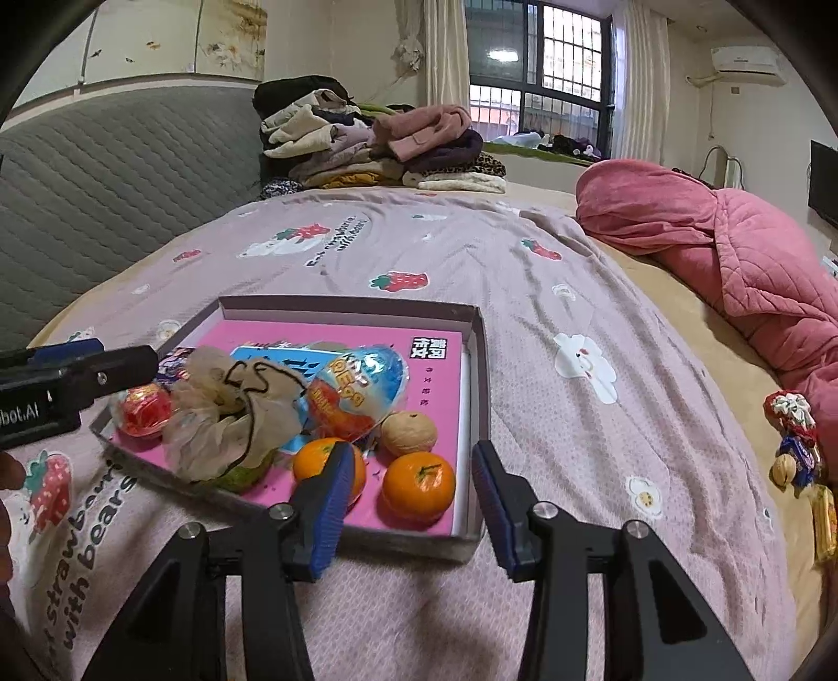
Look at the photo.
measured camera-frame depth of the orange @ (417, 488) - 15.0 cm
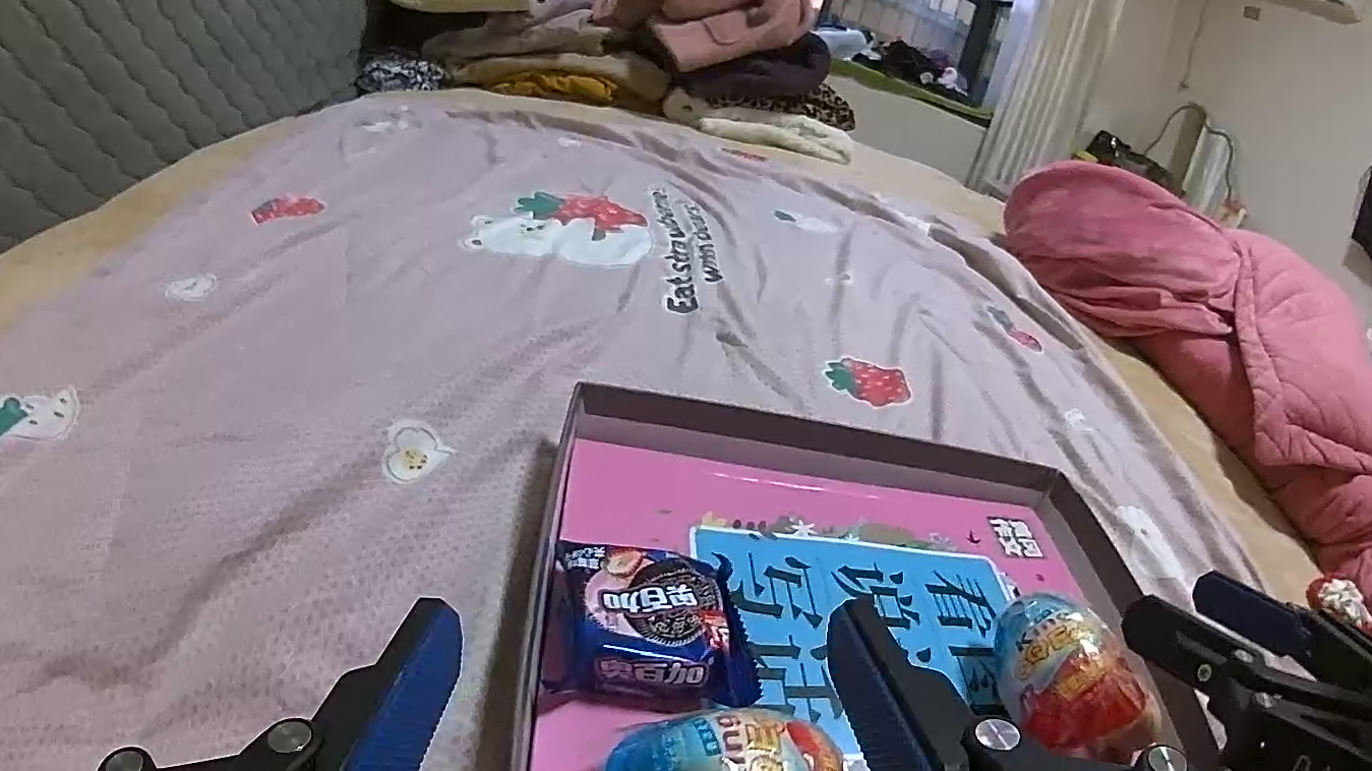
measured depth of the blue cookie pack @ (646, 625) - 20.2 cm
